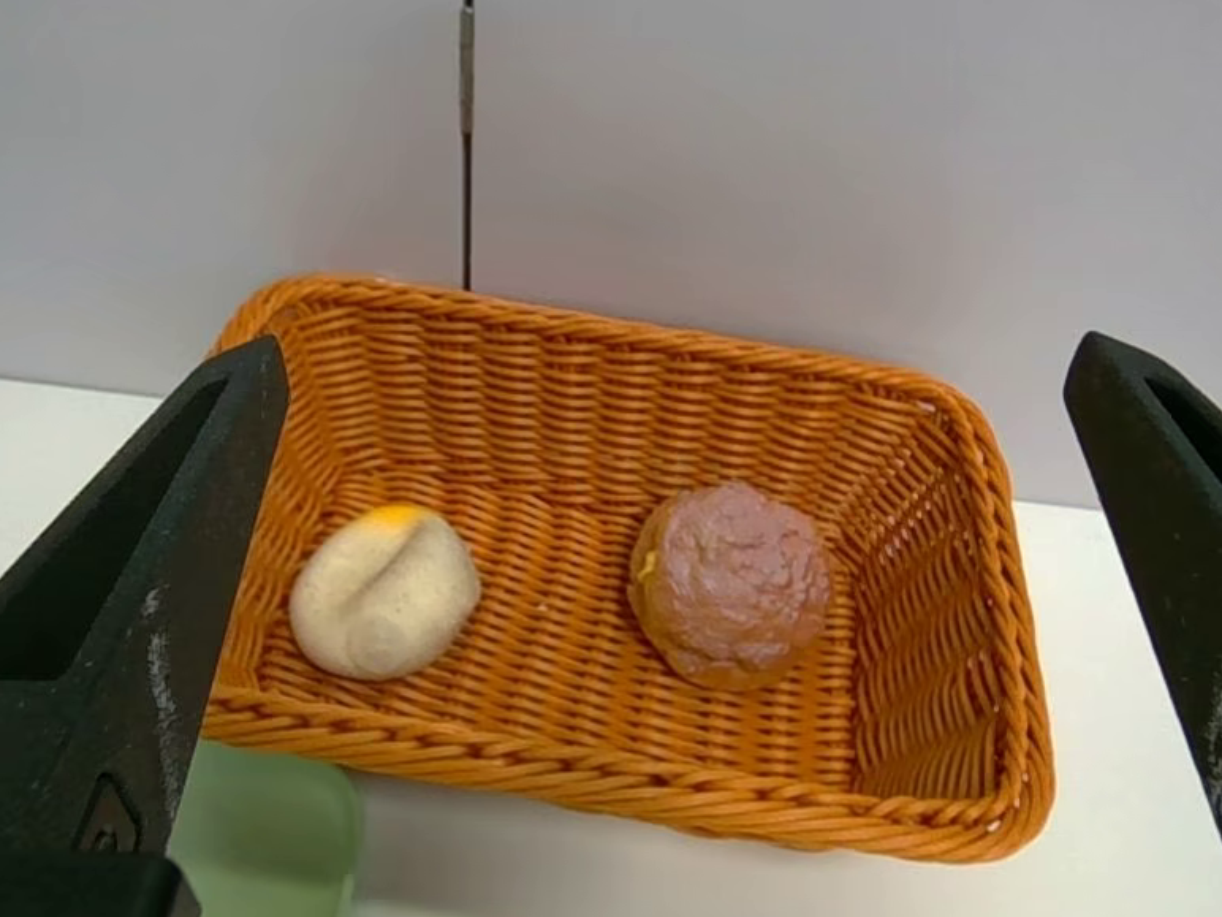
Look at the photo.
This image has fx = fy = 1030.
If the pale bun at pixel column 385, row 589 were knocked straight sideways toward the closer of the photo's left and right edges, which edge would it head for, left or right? left
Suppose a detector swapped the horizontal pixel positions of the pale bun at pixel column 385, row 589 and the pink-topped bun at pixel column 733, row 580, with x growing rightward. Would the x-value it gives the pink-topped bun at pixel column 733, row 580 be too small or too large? too small
